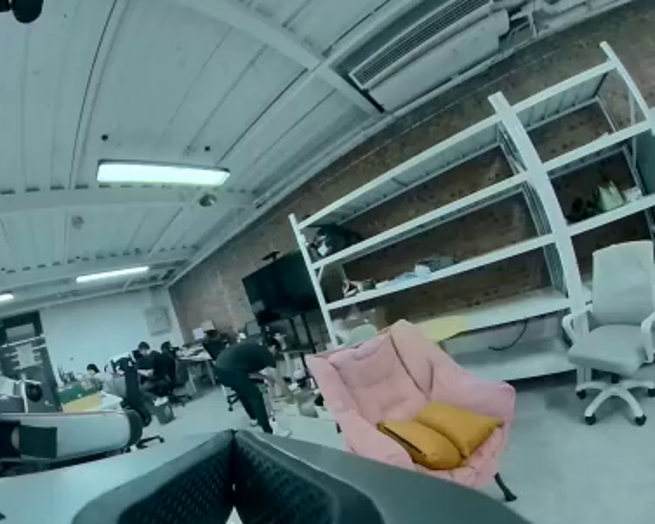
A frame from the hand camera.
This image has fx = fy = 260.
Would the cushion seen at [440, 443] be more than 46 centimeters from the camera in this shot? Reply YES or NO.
YES
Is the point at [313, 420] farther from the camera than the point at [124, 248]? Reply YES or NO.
NO
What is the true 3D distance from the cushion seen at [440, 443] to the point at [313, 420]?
around 201 centimeters
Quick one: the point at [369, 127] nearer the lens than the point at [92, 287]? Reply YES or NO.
YES
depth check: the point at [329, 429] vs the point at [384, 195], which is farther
the point at [384, 195]
